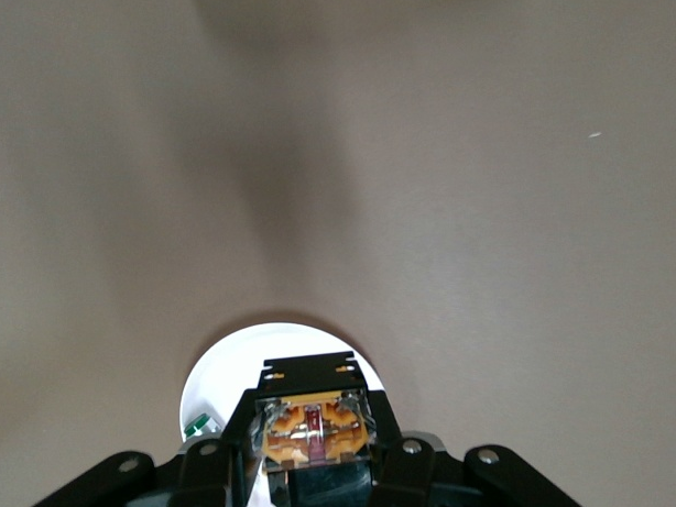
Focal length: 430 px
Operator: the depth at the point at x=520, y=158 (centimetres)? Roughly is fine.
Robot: ~34 cm.
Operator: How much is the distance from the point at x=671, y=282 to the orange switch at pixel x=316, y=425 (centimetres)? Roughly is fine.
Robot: ~36 cm.
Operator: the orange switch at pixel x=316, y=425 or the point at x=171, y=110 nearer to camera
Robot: The orange switch at pixel x=316, y=425.
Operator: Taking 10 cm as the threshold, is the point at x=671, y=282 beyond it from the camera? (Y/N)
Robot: Y.
